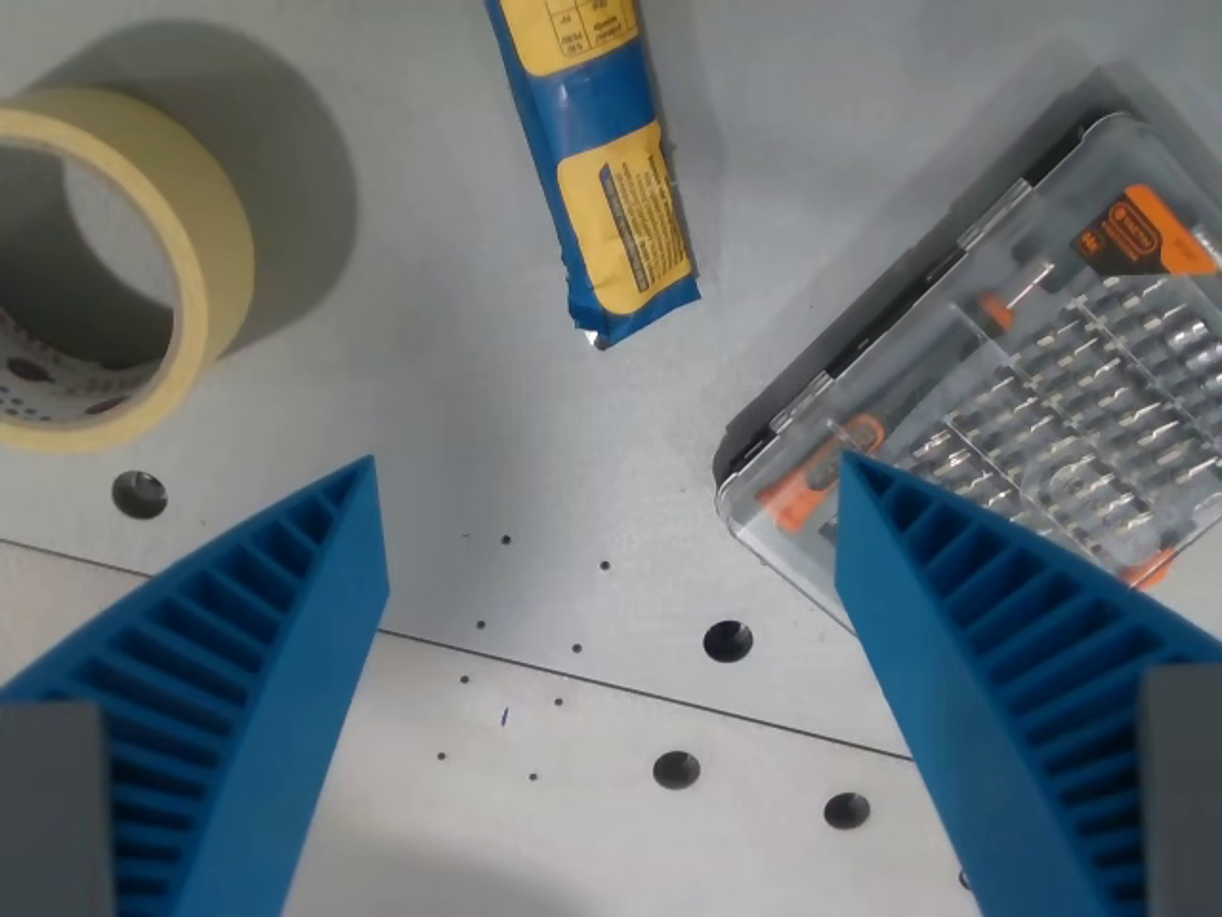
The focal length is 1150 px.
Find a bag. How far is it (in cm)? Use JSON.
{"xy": [596, 163], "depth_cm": 32.0}
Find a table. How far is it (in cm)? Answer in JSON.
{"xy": [478, 440], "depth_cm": 38.7}
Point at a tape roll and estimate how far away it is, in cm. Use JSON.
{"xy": [115, 266], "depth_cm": 35.9}
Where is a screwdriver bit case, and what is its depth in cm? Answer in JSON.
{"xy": [1011, 365], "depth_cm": 35.9}
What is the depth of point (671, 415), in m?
0.383
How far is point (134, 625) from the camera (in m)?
0.108
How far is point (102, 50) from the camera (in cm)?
33.4
